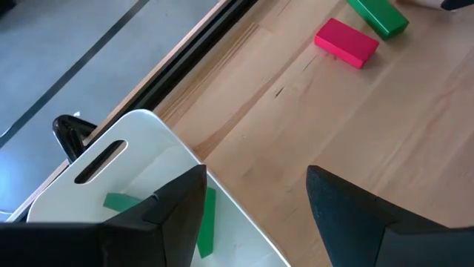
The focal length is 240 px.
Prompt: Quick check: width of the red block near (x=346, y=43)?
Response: My estimate is 1.3 inches.

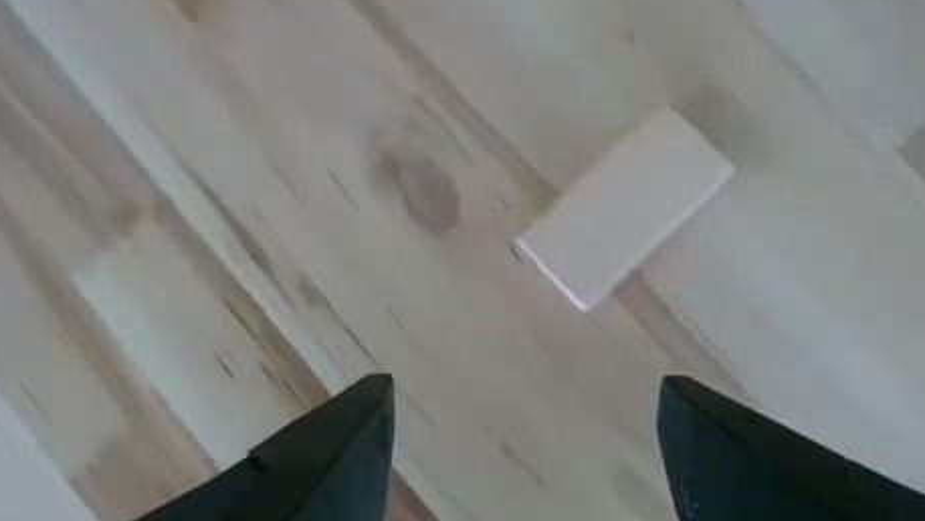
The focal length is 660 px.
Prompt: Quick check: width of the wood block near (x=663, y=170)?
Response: My estimate is 1.2 inches.

